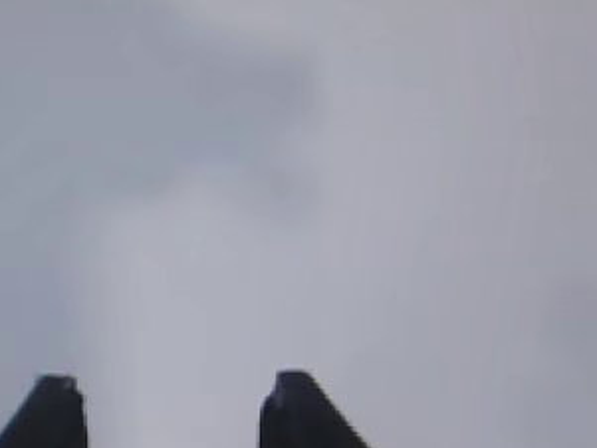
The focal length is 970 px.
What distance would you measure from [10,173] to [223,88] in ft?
0.239

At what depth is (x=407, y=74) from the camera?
32.3 cm

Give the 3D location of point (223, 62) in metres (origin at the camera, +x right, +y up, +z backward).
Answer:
(-0.024, 0.052, -0.311)

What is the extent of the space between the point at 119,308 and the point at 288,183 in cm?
6.7

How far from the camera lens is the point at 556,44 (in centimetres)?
33.3

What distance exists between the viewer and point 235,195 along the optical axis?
311mm

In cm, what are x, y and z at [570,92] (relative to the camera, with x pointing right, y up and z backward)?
(8.8, 4.4, -33.4)

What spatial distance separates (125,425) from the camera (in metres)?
0.302

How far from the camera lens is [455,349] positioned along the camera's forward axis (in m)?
0.324

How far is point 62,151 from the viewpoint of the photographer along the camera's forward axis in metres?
0.300

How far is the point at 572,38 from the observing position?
0.334 metres

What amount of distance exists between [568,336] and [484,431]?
0.041 m

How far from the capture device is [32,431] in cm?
9.9

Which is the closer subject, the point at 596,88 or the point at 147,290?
the point at 147,290

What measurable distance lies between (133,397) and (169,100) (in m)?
0.095

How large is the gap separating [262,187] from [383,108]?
0.156 ft

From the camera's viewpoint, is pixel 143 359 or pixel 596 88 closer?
pixel 143 359

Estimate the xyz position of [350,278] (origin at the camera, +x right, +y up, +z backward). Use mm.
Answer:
(16, -17, -317)

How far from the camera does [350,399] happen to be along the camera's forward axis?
0.316m

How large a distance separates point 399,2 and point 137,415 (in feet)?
0.517
